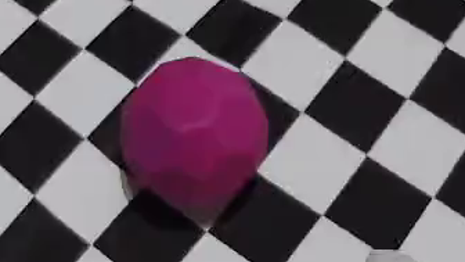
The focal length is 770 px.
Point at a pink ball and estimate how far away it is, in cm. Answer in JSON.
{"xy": [193, 136], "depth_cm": 15.9}
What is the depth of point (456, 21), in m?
0.213
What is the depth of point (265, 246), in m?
0.181
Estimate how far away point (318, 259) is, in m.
0.180
